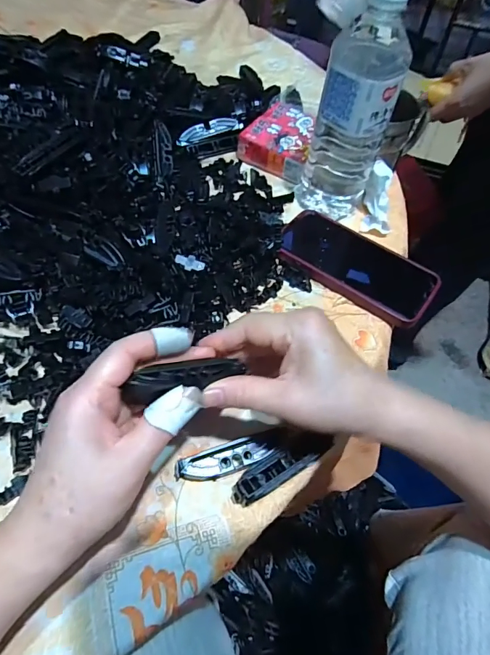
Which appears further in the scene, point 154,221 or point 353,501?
point 353,501

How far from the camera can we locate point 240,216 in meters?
0.429

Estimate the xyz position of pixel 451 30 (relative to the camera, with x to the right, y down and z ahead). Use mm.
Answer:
(1063, -1531, 2070)

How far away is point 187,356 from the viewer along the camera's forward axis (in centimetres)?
24.9

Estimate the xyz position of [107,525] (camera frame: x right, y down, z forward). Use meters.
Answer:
(-0.067, 0.097, 0.206)

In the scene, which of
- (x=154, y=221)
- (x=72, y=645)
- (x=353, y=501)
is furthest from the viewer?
(x=353, y=501)

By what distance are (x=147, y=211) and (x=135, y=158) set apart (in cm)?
6.1

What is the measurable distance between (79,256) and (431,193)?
3.308 ft

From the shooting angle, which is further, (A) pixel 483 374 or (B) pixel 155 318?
(A) pixel 483 374

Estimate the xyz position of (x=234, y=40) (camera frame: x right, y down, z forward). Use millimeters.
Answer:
(-17, -495, 706)

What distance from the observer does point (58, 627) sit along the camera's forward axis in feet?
0.780

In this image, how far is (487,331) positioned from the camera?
4.552 feet

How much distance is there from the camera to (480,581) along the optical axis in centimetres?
30.4

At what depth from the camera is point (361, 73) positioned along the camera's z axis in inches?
13.36

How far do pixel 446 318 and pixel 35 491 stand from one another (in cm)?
156.3

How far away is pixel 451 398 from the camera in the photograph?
4.277 ft

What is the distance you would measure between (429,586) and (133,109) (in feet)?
1.859

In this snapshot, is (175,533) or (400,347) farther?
(400,347)

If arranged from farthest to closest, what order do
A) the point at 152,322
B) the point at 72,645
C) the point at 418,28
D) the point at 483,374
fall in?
the point at 418,28, the point at 483,374, the point at 152,322, the point at 72,645

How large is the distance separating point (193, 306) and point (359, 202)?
0.827ft

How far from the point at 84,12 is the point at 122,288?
688 mm

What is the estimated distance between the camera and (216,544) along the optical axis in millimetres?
265

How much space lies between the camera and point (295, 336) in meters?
0.235
